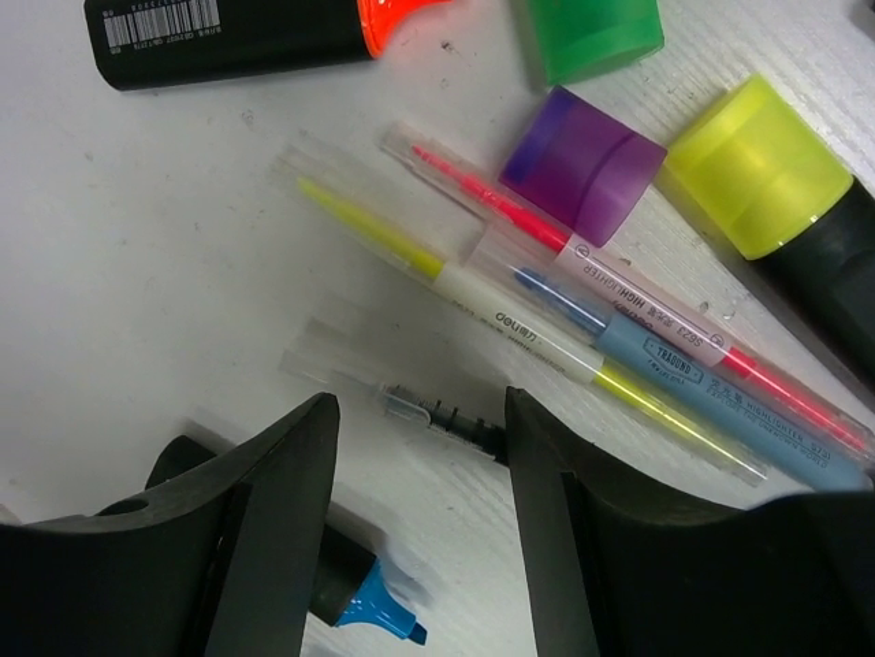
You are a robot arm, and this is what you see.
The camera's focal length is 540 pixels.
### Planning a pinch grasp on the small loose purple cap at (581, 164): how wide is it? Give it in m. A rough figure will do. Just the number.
0.03

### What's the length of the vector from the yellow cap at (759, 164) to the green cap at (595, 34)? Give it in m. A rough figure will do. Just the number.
0.04

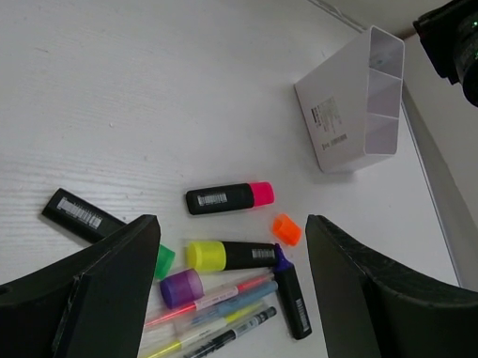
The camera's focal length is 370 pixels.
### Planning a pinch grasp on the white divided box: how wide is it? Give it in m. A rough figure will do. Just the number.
0.14

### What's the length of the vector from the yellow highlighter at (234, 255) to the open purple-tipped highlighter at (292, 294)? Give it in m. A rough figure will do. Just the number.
0.08

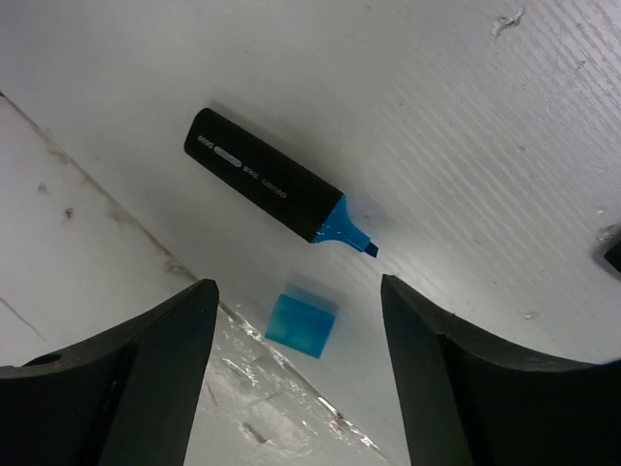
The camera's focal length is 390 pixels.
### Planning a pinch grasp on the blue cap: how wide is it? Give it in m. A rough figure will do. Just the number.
0.03

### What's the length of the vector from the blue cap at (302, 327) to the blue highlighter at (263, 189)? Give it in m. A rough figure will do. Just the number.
0.07

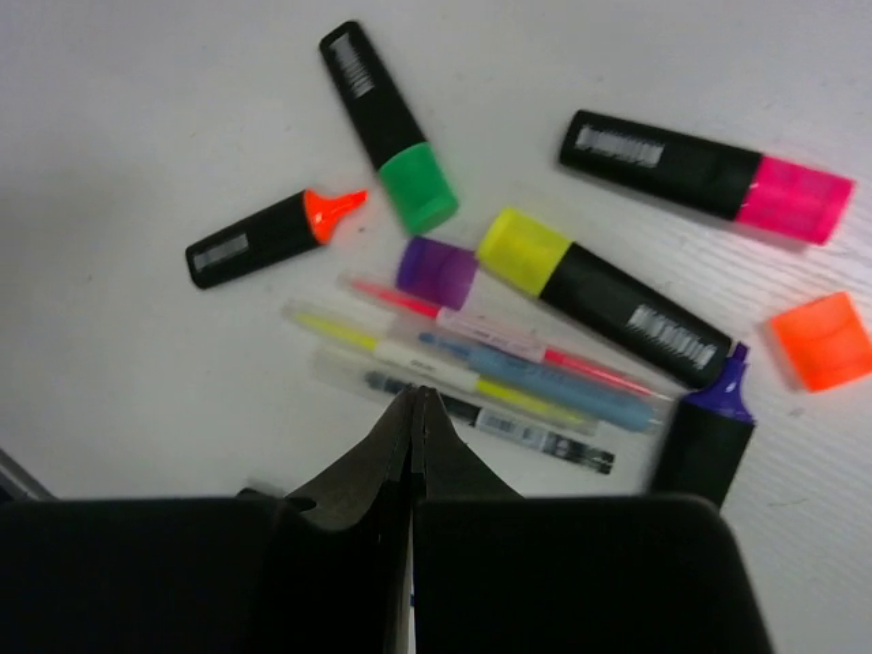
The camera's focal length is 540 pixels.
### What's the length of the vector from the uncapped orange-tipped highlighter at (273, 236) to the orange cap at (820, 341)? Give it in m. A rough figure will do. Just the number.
0.23

